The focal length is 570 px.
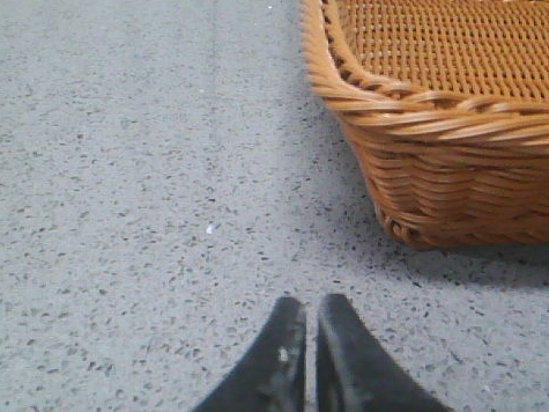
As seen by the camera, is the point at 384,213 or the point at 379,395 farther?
the point at 384,213

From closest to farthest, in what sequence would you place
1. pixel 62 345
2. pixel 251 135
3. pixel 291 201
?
pixel 62 345 < pixel 291 201 < pixel 251 135

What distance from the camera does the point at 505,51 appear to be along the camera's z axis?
0.340 metres

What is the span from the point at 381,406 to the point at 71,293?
0.136m

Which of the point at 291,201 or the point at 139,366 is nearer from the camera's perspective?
the point at 139,366

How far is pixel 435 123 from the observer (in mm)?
144

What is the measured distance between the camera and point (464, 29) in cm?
36.8

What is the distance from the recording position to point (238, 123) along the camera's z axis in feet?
0.911

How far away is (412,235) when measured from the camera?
0.200 meters

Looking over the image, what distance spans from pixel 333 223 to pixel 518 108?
0.087 metres

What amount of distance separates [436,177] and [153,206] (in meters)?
0.110

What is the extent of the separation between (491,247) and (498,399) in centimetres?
6.6

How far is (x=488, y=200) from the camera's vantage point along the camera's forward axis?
0.578 ft

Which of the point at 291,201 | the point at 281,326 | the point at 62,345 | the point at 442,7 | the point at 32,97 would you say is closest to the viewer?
the point at 281,326

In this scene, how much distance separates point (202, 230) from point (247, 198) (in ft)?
0.085

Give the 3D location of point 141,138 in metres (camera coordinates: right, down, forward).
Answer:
(-0.060, -0.031, 0.264)

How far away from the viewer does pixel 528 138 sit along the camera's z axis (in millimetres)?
143

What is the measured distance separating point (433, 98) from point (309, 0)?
0.089 meters

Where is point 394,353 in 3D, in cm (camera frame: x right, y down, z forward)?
(3.6, 4.4, 16.7)

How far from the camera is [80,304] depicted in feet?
0.593

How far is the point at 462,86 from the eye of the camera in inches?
11.80

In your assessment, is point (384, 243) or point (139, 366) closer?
point (139, 366)

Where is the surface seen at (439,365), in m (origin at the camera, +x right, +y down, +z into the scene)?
(0.048, 0.046, 0.164)
